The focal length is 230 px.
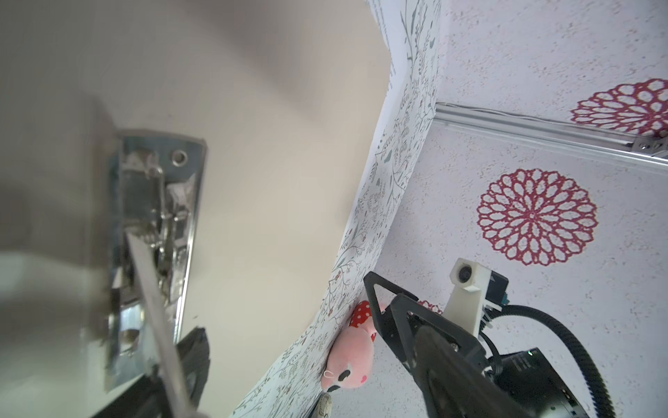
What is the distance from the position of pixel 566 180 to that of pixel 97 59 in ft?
2.460

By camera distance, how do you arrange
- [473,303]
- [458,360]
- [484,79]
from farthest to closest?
[484,79]
[473,303]
[458,360]

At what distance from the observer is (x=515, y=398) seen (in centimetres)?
23.2

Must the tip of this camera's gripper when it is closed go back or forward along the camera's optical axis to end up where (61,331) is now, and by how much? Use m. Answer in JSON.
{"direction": "back", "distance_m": 0.018}

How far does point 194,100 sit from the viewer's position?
3.38 inches

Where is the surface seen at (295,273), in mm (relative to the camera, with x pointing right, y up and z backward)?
(-18, -56, -209)

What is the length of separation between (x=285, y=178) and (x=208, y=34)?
7.9 cm

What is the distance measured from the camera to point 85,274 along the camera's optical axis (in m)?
0.075

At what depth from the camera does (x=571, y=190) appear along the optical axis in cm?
49.9

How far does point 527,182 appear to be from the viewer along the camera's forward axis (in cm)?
53.4

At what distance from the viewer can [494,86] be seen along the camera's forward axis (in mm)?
478

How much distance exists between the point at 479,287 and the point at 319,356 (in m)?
0.295

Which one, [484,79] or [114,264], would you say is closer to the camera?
[114,264]

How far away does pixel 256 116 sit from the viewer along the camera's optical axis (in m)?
0.112

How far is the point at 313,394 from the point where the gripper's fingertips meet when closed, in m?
0.520

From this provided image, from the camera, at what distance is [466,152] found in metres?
0.595

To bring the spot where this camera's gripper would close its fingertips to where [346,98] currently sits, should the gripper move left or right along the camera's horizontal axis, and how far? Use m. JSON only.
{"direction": "right", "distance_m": 0.024}

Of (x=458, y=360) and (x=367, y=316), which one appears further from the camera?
(x=367, y=316)

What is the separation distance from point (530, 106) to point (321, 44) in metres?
0.583

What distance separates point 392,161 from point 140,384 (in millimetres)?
379

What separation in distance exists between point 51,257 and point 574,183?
2.520 feet

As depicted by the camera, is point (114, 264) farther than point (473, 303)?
No

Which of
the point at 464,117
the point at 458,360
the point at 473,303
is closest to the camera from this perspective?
the point at 458,360

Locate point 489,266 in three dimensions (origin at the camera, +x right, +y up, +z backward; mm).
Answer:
(416, -131, -551)

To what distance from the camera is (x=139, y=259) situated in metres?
0.084

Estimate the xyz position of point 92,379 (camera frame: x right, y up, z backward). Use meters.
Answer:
(-0.086, -0.063, -0.090)

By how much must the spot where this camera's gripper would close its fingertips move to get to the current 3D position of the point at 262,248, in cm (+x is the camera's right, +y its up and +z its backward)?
(-3.4, 2.5, -5.9)
